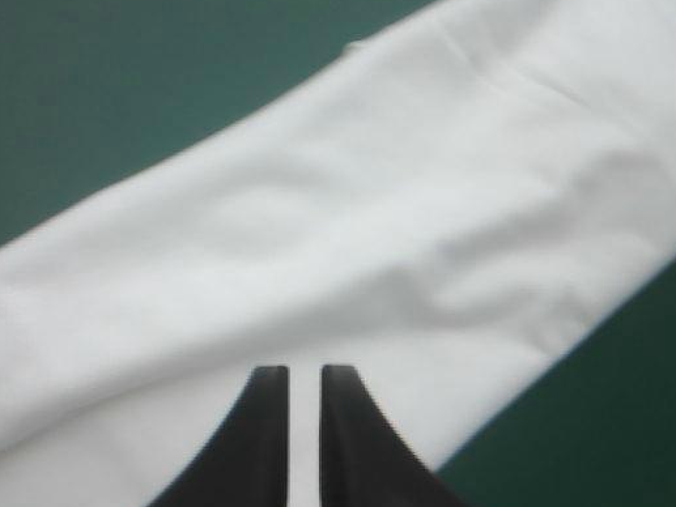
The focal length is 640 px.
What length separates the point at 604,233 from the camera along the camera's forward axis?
32.1 cm

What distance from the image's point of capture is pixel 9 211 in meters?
0.232

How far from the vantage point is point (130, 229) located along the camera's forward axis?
0.807 feet

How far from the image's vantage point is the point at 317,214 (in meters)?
0.274

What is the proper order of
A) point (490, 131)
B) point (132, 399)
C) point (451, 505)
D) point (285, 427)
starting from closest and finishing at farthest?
point (451, 505), point (285, 427), point (132, 399), point (490, 131)

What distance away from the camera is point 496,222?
0.995 feet

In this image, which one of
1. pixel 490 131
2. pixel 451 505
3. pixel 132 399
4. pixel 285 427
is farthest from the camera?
pixel 490 131

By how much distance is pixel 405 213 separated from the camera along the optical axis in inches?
11.38

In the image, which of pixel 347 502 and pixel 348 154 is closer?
pixel 347 502

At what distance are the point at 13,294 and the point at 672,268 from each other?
30.2 centimetres

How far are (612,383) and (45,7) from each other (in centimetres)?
29.5

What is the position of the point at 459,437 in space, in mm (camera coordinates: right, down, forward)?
(51, 77, 277)

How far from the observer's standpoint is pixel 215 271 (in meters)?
0.254

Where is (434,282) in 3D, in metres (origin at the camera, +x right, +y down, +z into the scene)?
(0.042, 0.013, 0.287)

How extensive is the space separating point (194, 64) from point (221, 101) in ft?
0.063

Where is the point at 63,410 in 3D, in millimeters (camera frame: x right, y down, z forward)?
(-96, 55, 224)

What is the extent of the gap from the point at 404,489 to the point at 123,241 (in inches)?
7.54

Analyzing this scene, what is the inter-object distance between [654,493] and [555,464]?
53 mm

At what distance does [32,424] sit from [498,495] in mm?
186

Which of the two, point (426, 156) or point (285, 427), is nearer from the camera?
point (285, 427)

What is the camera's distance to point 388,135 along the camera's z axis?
0.293m

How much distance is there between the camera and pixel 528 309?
0.300 meters

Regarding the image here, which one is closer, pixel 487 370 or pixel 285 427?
pixel 285 427
